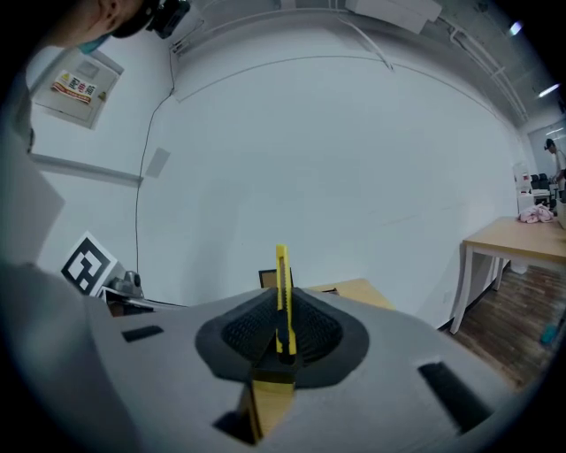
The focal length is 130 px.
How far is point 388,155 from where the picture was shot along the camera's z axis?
508mm

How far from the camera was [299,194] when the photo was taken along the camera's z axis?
57.2 centimetres

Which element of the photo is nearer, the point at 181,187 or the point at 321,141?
the point at 321,141

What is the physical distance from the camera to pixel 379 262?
0.525 m

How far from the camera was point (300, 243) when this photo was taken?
0.573 meters

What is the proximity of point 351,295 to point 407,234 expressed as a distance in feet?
1.329

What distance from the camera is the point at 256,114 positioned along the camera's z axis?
59.2 cm

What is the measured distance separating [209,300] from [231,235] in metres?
0.407

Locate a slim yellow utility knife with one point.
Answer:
(282,296)

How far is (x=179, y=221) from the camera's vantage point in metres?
0.656

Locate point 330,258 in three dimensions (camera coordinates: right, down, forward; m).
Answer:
(0.203, 0.152, 0.556)

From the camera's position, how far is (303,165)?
0.567m

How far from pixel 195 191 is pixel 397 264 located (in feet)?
3.606

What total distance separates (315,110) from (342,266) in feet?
2.557

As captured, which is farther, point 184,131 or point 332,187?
point 184,131

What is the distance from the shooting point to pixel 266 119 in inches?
23.06

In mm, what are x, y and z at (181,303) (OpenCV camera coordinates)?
(-662, 518, 662)
